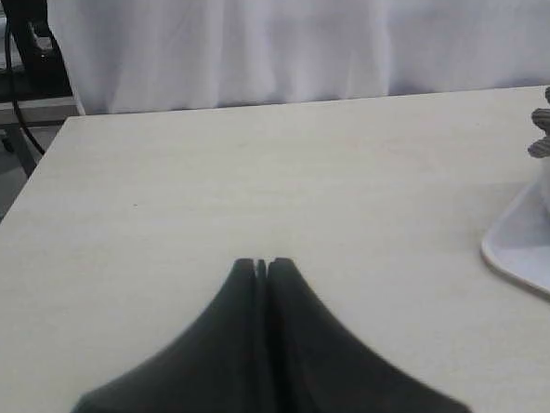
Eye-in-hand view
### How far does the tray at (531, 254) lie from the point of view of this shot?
40.2 centimetres

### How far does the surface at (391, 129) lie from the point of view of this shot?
60.5 centimetres

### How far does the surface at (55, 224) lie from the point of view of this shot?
45.7 centimetres

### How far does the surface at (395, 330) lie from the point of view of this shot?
34.1 centimetres

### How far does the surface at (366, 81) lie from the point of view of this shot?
68.4 centimetres

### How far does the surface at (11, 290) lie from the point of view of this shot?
38.7 centimetres

